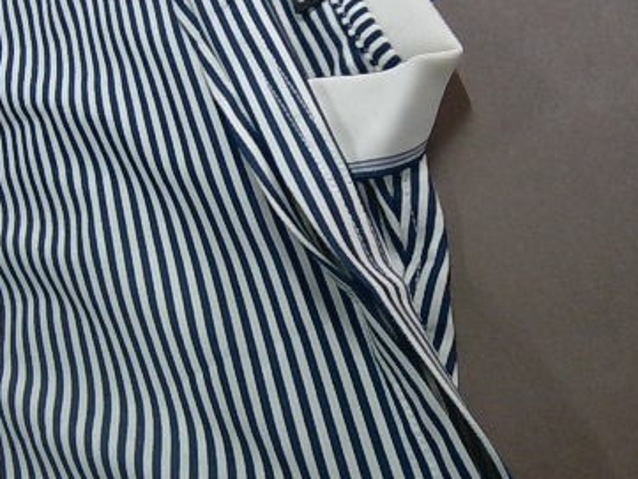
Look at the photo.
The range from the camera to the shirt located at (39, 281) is 34 centimetres.
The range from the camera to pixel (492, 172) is 28 centimetres.
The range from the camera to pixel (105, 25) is 37 centimetres.
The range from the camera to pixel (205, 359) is 29 centimetres.
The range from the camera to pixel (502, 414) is 26 centimetres.
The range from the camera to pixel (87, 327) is 32 centimetres.
